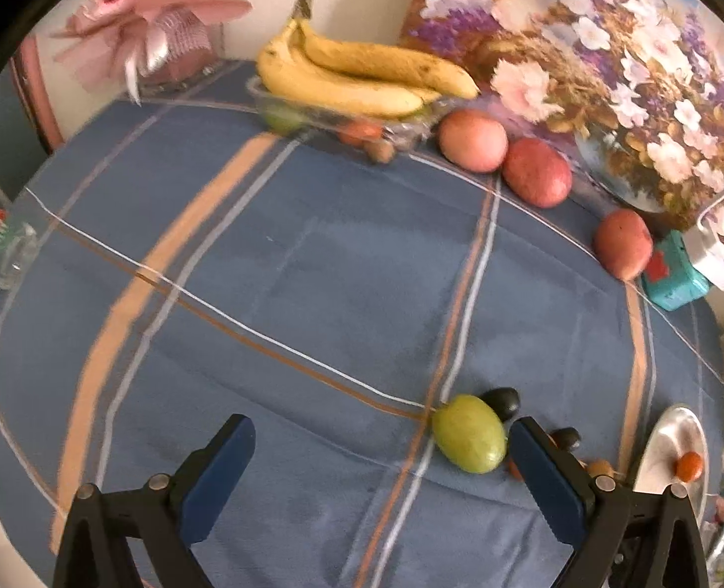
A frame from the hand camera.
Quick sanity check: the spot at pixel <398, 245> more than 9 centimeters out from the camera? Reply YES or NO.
YES
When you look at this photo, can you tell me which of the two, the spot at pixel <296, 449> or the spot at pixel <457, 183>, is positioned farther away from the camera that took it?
the spot at pixel <457, 183>
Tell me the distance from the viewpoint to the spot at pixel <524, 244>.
about 24.5 centimeters
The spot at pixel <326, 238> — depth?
about 21.8 centimeters
